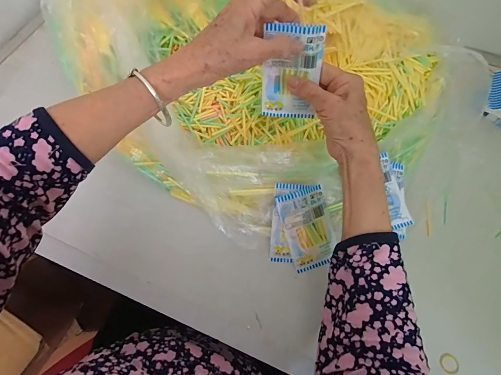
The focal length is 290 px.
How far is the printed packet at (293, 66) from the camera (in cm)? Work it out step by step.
Opposite edges: (295, 23), (291, 118)
Real size ≈ 10.8 cm
Size in the image = √((295 − 291)² + (118 − 23)²) = 95 px
Depth = focal length × real size / size in the image = 290 × 10.8 / 95 = 33.0 cm
